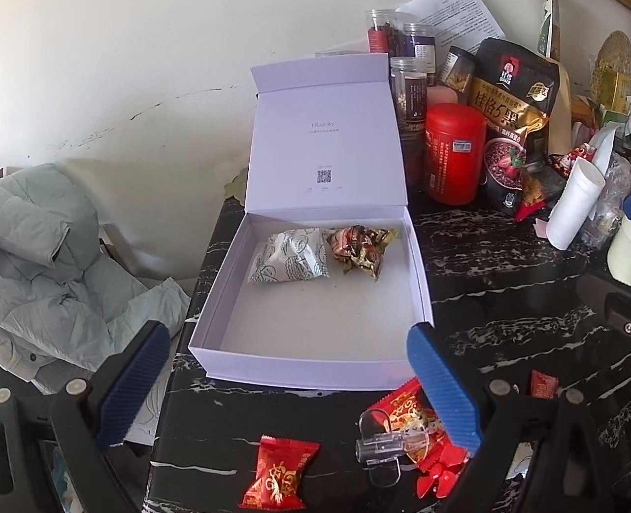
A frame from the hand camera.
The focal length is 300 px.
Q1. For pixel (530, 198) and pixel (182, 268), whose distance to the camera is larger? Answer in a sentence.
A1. That would be pixel (182, 268).

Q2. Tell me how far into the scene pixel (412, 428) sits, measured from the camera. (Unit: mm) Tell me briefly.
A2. Somewhere near 214 millimetres.

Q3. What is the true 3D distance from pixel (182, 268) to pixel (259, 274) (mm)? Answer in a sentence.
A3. My estimate is 599 millimetres.

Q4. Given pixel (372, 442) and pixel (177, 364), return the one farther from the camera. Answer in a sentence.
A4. I think pixel (177, 364).

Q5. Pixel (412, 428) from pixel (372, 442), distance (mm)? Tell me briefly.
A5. Approximately 35 millimetres.

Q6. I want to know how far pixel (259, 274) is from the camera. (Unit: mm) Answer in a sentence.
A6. It's roughly 358 millimetres from the lens.

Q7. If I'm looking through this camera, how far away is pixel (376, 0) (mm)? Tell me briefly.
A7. Roughly 411 millimetres from the viewpoint.

